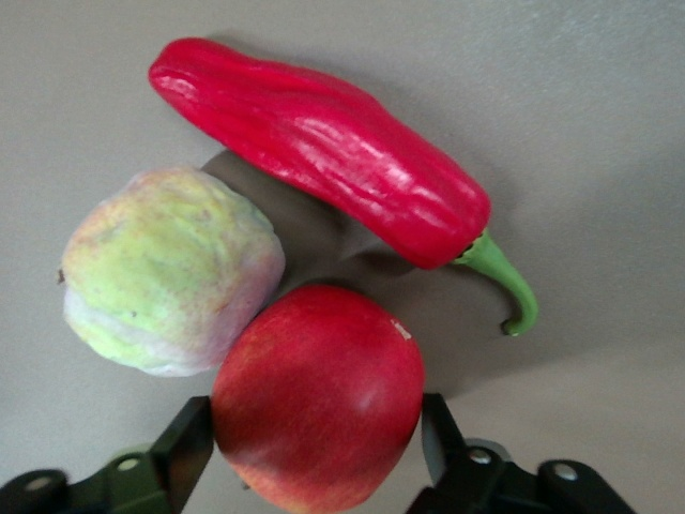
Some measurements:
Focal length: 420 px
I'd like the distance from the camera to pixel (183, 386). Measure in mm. Its depth is about 223 mm.
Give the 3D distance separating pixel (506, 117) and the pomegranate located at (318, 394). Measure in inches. Roughly 4.6 in.
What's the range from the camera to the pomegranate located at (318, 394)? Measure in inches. Close to 5.0 in.
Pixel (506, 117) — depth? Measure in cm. Looks like 15.0 cm.
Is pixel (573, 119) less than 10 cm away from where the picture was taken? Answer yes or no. No.
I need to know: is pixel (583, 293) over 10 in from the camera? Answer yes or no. No.
